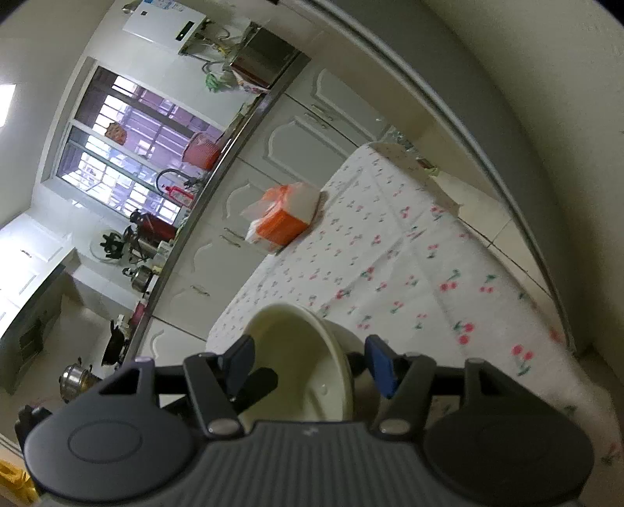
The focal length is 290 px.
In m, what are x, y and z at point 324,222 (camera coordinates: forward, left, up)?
(0.416, -0.015, 0.073)

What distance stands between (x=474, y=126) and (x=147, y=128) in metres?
2.10

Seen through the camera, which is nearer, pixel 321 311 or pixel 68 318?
pixel 321 311

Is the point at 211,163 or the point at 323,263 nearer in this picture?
the point at 323,263

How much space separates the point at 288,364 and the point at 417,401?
124 millimetres

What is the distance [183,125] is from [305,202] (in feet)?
5.56

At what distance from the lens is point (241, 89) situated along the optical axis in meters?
1.42

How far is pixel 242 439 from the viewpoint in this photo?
0.05 meters

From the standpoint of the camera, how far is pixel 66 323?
59.52 inches

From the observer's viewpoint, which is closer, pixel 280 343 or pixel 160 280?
pixel 280 343

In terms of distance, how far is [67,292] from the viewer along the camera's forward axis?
5.308 feet

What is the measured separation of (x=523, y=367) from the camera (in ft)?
0.37

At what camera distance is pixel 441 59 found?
12.6cm

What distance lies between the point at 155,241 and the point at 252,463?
1.97 metres

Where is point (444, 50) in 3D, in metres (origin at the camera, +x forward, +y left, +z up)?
(0.123, -0.078, 0.132)

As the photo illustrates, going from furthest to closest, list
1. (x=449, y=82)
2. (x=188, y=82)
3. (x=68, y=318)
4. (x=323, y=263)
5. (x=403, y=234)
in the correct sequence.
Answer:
(x=68, y=318) > (x=188, y=82) > (x=323, y=263) > (x=403, y=234) > (x=449, y=82)

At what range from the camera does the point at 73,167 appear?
5.215 feet

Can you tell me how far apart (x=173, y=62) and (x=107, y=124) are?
2.296 ft

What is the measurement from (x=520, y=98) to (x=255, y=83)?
4.593ft

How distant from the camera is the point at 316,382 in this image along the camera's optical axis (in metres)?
0.17

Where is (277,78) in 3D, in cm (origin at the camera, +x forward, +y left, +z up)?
(115.9, 16.9, 92.8)

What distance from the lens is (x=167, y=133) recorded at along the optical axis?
164.3 centimetres

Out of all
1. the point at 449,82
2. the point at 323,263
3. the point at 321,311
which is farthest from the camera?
the point at 323,263
